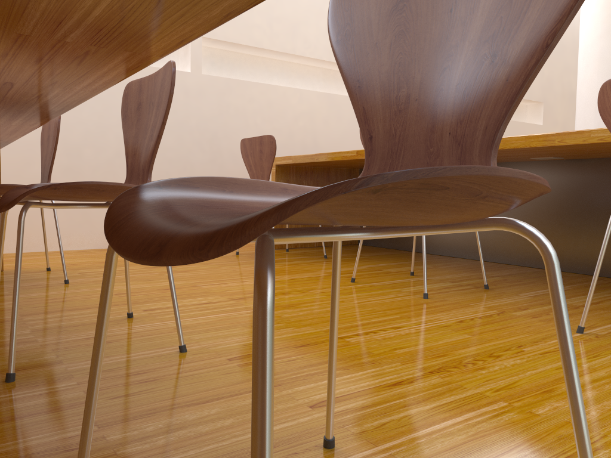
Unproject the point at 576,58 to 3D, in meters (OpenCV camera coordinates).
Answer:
(3.35, -2.11, 6.55)

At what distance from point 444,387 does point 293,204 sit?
87cm

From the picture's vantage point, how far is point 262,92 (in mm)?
4035

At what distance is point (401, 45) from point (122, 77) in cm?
46

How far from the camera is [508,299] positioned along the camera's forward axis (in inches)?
76.2

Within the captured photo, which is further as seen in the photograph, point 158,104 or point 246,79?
point 246,79

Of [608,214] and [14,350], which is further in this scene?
[608,214]

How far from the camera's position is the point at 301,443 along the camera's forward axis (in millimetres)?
802

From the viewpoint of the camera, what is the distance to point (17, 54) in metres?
0.70

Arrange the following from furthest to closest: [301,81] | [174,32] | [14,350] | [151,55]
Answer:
[301,81] → [14,350] → [151,55] → [174,32]

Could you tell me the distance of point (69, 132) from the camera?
327 centimetres

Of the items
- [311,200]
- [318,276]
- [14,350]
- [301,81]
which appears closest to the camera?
[311,200]

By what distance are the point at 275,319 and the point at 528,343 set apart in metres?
0.70

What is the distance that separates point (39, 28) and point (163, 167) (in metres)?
3.12

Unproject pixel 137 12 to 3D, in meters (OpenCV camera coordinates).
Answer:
(-0.17, -0.22, 0.53)

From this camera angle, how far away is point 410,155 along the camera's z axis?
1.92ft

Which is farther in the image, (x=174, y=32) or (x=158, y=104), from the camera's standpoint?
(x=158, y=104)

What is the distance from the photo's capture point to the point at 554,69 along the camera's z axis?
6.29 metres

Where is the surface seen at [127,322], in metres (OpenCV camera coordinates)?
(-0.51, 0.27, 1.52)

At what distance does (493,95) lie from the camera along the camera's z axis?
1.65 ft

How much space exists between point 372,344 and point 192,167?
2.70m

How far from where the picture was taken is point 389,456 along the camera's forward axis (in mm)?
765

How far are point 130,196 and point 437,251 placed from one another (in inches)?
116
